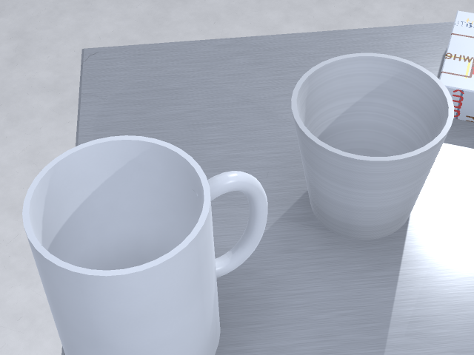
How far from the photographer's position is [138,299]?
377 millimetres

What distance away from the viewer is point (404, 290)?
485 mm

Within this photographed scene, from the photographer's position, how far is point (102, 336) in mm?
398

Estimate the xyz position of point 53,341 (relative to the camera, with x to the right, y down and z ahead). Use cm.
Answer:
(-30.6, 27.4, 142.9)

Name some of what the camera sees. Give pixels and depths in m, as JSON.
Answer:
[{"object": "cup", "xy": [369, 125], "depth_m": 0.530}]

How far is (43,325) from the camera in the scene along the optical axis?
1.451 meters

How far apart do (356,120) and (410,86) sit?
4.2cm

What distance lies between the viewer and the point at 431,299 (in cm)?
48.0

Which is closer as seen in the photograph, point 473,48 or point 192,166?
point 192,166

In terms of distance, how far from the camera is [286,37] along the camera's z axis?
0.647 m

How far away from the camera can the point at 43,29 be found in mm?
2023

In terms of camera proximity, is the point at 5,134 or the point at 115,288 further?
the point at 5,134

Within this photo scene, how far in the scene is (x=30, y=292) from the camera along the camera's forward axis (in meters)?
1.499

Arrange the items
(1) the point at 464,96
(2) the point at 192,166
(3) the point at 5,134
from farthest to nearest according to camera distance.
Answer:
(3) the point at 5,134 → (1) the point at 464,96 → (2) the point at 192,166

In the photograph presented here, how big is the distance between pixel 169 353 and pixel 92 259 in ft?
0.272

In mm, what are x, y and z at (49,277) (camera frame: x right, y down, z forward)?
(-83, 45, 382)

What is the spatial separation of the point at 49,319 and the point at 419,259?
3.502 feet

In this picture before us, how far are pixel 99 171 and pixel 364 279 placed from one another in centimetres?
16.6
